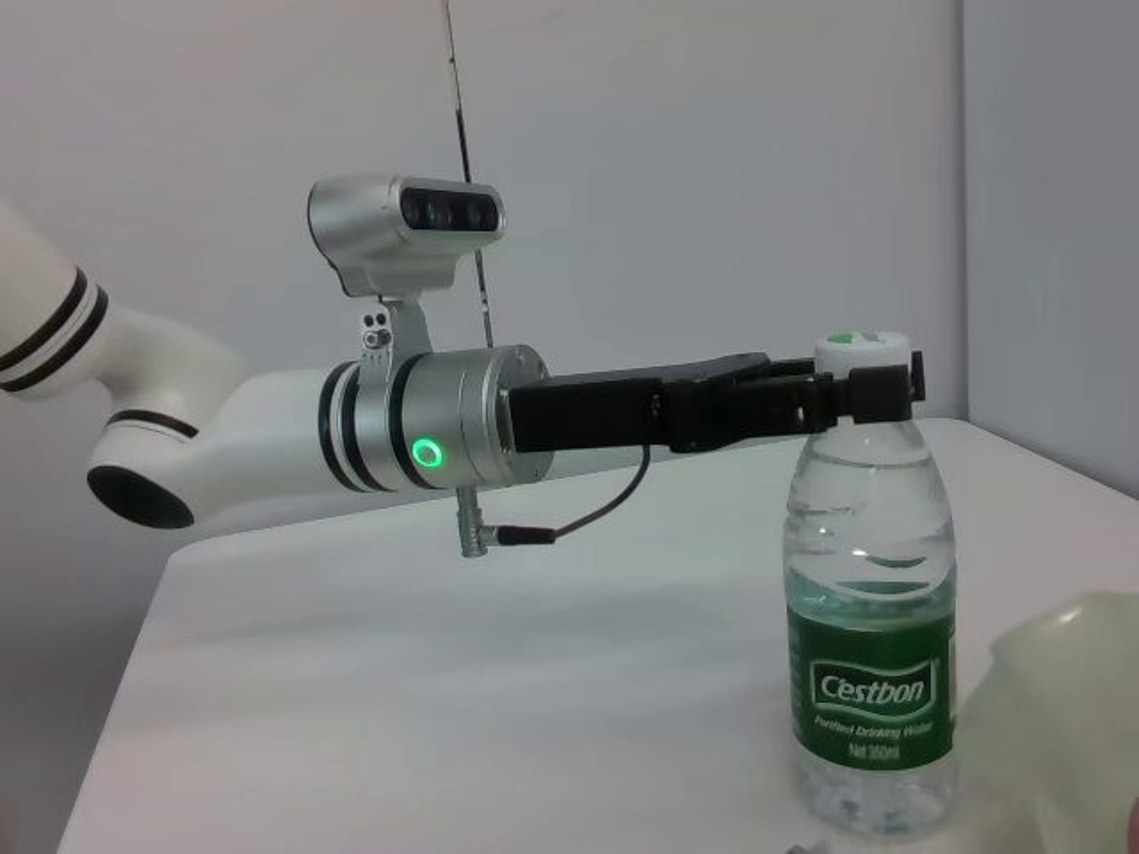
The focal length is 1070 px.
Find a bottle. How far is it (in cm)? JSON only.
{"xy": [867, 532], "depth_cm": 36.3}
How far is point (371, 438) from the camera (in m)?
0.444
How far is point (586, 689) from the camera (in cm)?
50.3
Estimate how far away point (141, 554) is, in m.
0.747
